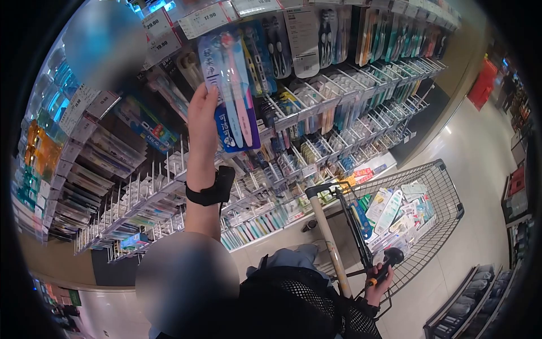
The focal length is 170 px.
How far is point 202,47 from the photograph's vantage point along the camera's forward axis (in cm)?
18.4

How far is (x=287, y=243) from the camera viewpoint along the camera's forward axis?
1331mm

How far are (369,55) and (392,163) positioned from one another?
1.27 m

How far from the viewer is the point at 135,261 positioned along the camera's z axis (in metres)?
0.84

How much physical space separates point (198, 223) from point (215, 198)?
64mm

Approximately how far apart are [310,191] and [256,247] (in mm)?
1064

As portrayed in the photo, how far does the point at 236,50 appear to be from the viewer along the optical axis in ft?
0.63

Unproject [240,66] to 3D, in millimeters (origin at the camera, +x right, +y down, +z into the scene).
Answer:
(-48, -151, 206)

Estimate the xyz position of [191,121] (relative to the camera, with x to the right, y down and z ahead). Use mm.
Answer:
(-120, -76, 222)

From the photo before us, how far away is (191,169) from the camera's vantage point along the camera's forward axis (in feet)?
0.85

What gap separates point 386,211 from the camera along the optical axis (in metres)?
0.66

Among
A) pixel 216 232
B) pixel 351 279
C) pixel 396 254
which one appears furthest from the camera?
pixel 351 279

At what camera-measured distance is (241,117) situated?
0.24 m

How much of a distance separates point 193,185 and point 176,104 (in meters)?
0.18

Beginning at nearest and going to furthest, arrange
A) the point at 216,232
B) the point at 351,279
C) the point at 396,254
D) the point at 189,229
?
the point at 189,229, the point at 216,232, the point at 396,254, the point at 351,279

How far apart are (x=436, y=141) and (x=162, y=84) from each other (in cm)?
266.7

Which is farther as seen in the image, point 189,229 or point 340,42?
point 340,42

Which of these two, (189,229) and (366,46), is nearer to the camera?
(189,229)

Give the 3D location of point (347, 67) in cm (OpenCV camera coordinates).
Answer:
(25.9, -38.4, 49.4)

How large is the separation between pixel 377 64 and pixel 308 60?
0.36 m

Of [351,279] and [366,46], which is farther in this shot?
[351,279]

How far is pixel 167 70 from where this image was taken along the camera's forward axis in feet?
0.74

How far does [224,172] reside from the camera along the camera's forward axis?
32.5cm
